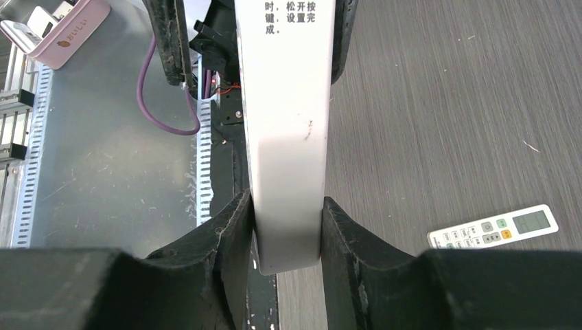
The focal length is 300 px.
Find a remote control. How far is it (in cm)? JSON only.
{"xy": [520, 225], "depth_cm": 37.1}
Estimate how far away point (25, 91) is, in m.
0.61
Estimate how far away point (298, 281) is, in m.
0.43
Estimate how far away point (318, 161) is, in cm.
11.0
